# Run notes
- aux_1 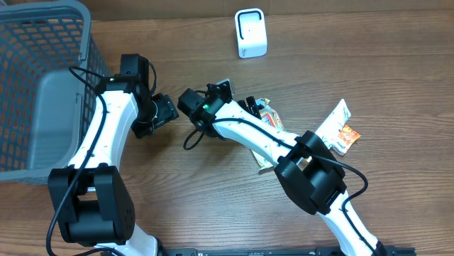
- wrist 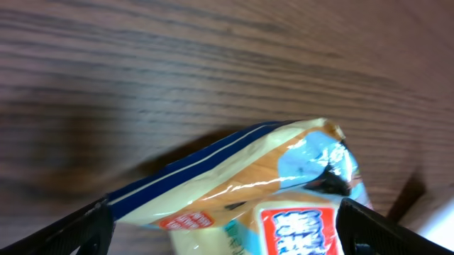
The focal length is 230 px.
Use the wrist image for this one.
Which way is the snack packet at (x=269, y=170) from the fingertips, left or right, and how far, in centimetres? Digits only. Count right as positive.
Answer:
2.3
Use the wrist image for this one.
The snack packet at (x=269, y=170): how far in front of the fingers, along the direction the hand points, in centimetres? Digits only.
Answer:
2.5
